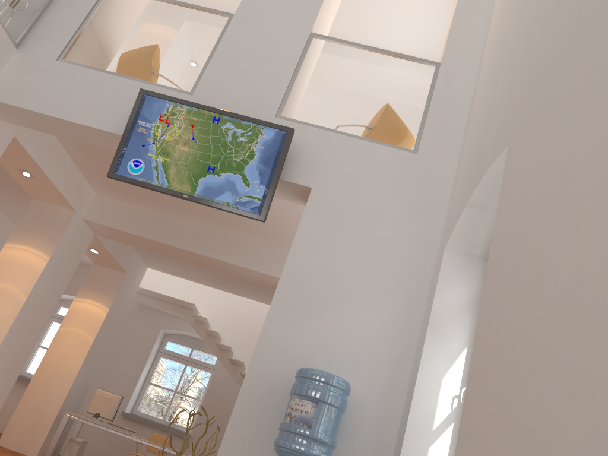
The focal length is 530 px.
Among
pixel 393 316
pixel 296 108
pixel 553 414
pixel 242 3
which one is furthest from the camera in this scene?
pixel 242 3

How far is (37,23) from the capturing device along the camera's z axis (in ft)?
17.1

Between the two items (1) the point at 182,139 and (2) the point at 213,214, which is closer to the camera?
(1) the point at 182,139

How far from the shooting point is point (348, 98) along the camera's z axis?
16.0 ft

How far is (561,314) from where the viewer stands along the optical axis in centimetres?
140

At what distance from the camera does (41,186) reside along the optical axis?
21.0 feet

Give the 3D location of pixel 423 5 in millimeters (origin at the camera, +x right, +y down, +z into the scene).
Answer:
(1641, -3065, 7257)

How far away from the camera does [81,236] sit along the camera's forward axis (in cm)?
712

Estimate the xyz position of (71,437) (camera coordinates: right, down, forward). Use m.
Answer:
(-3.47, 3.12, 7.85)

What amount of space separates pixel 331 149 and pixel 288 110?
578 millimetres

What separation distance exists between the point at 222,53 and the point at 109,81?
109 centimetres

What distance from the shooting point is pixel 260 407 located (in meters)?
3.64

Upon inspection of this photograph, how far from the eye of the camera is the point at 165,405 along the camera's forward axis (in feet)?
38.5

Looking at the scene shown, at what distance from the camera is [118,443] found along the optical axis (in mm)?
9457

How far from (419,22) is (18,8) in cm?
512

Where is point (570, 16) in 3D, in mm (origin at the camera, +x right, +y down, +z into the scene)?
(1102, -871, 2174)

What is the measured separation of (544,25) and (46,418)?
820 centimetres

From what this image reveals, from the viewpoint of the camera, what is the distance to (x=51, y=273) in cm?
668

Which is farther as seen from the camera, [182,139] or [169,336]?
[169,336]

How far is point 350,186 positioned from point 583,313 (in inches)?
126

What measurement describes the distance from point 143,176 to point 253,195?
94 cm

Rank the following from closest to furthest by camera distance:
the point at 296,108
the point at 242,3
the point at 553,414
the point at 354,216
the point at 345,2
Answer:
1. the point at 553,414
2. the point at 354,216
3. the point at 296,108
4. the point at 242,3
5. the point at 345,2

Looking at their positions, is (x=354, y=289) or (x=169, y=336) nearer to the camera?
(x=354, y=289)
